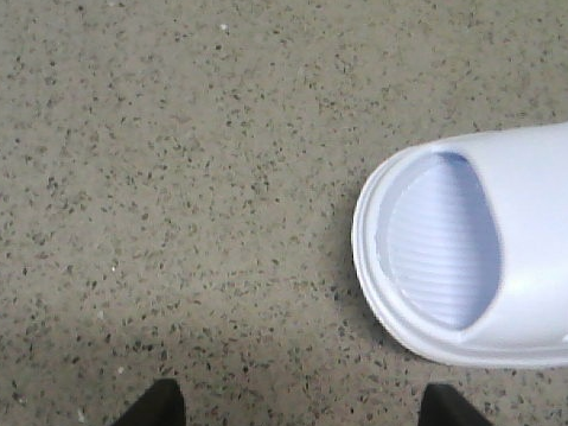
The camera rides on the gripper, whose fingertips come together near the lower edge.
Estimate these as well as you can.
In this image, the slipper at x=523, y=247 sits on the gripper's right.
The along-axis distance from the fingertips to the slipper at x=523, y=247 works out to 0.093 m.
